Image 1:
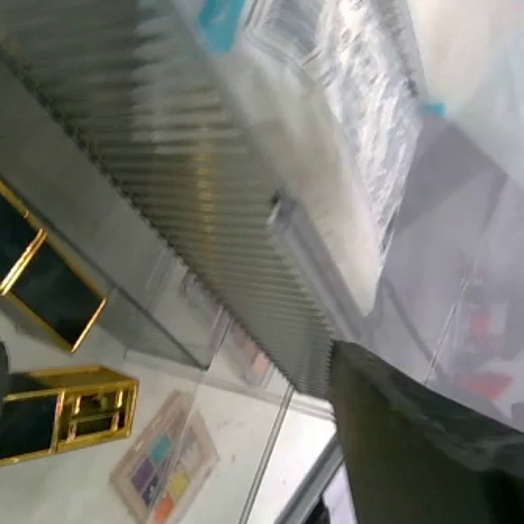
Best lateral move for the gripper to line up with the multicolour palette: left.
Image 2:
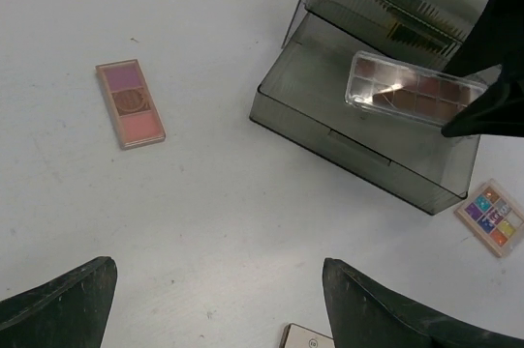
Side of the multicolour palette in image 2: right.
